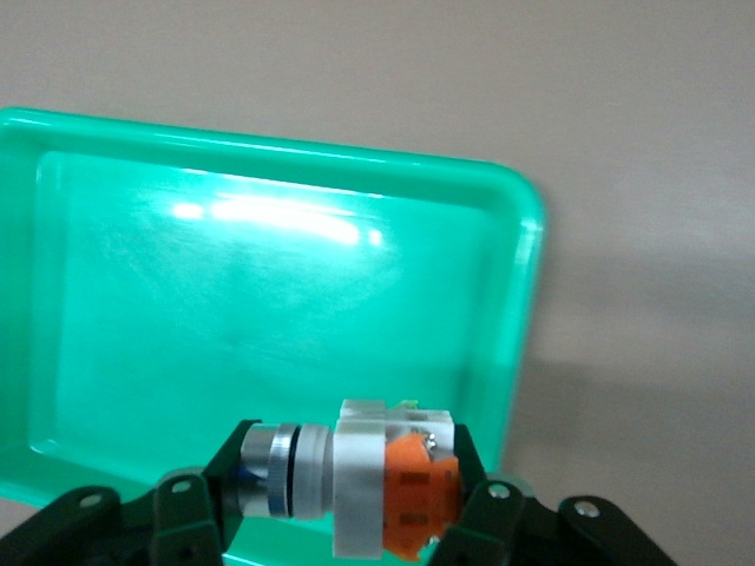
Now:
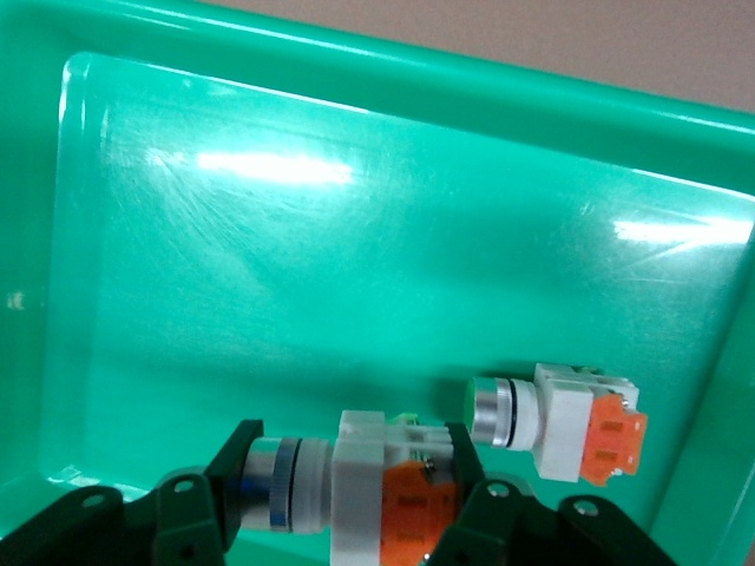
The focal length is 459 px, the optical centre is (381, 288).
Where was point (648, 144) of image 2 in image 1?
[391, 178]
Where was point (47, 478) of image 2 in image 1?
[30, 447]
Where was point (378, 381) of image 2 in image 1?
[246, 360]
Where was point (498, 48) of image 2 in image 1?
[300, 123]
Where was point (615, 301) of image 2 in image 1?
[399, 290]
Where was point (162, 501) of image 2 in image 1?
on the gripper
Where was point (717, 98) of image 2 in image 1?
[446, 143]
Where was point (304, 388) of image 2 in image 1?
[198, 368]
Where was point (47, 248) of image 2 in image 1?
[29, 279]
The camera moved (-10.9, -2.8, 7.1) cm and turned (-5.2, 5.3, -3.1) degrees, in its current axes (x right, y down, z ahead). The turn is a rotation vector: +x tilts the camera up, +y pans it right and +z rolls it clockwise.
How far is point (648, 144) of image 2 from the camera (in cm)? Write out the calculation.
In image 1: (391, 178)
Lens distortion: small
Corrected for the turn = (391, 178) rotated by (5.2, -5.3, 3.1) degrees = (355, 132)
Parallax in x = 355 - 648 = -293 px
Pixels from centre = 355 - 381 = -26 px
Depth = (focal length * move right - pixels from centre * move ahead) / parallax = (459 * (-10.9) - (-26) * 7.1) / (-293) = (-5003.1 - (-184.6)) / (-293) = -4818.5 / (-293) = 16.4 cm
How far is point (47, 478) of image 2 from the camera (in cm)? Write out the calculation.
In image 1: (30, 447)
Lens distortion: small
Corrected for the turn = (30, 447) rotated by (5.2, -5.3, 3.1) degrees = (-40, 391)
Parallax in x = -40 - 47 = -87 px
Pixels from centre = -40 - 381 = -421 px
Depth = (focal length * move right - pixels from centre * move ahead) / parallax = (459 * (-10.9) - (-421) * 7.1) / (-87) = (-5003.1 - (-2989.1)) / (-87) = -2014 / (-87) = 23.1 cm
